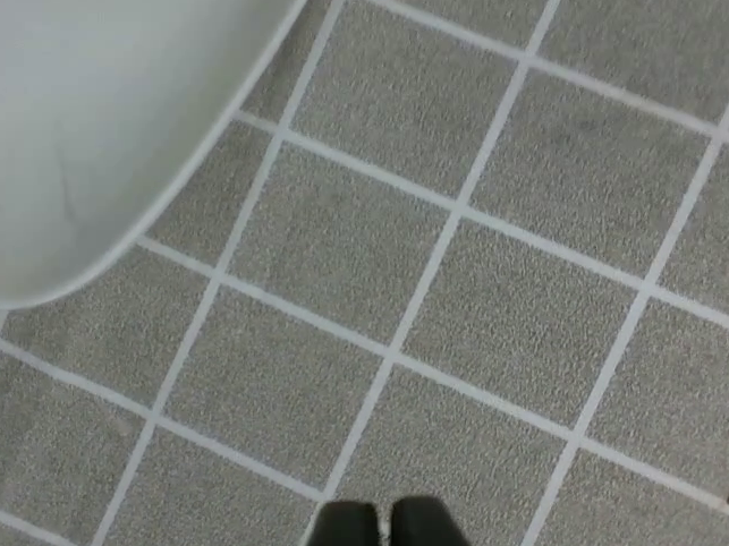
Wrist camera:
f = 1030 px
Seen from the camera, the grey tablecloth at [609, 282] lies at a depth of 25 centimeters.
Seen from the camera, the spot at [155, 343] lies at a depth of 26 centimeters.
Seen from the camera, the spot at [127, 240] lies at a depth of 24 centimeters.
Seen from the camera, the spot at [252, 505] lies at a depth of 26 centimeters.
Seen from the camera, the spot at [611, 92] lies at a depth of 25 centimeters.
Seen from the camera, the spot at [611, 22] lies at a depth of 25 centimeters.
